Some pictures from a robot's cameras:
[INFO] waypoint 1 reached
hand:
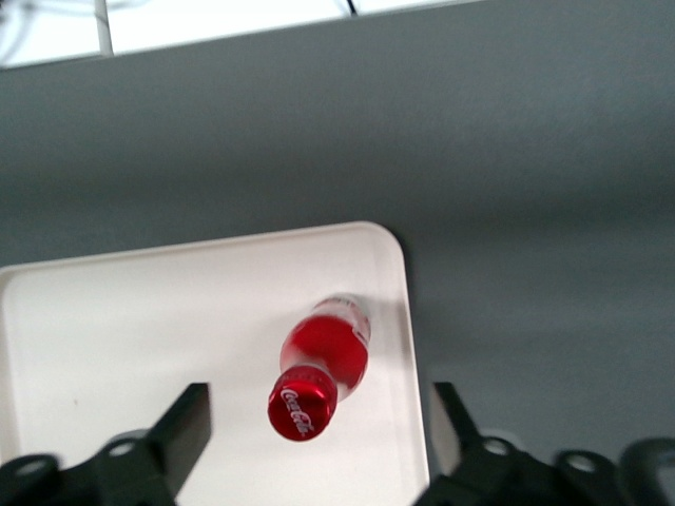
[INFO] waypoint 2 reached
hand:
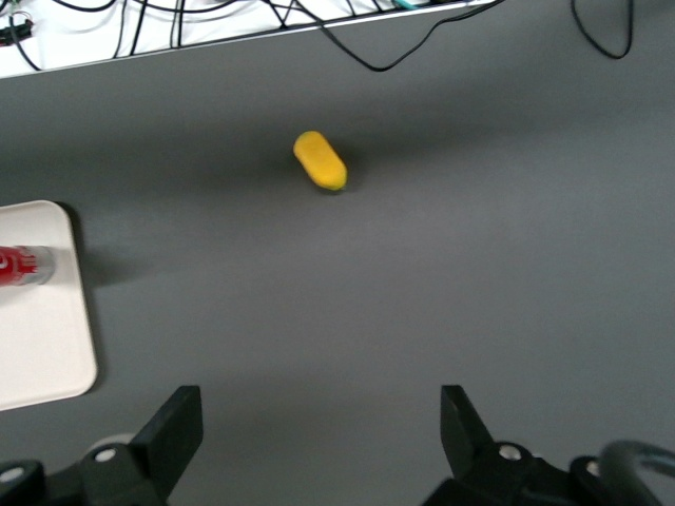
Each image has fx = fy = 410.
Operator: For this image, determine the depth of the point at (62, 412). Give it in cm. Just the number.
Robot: 54.7
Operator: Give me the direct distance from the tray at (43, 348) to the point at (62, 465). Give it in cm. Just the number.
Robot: 16.1
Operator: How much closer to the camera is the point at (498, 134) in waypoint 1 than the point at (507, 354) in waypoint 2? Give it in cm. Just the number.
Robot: 23.0
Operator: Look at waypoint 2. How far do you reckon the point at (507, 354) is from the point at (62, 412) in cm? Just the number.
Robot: 61.9
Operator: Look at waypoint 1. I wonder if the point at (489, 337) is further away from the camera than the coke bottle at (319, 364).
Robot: Yes
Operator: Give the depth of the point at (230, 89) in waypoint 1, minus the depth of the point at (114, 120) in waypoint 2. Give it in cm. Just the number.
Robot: -20.1
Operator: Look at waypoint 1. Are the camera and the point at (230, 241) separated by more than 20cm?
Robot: Yes
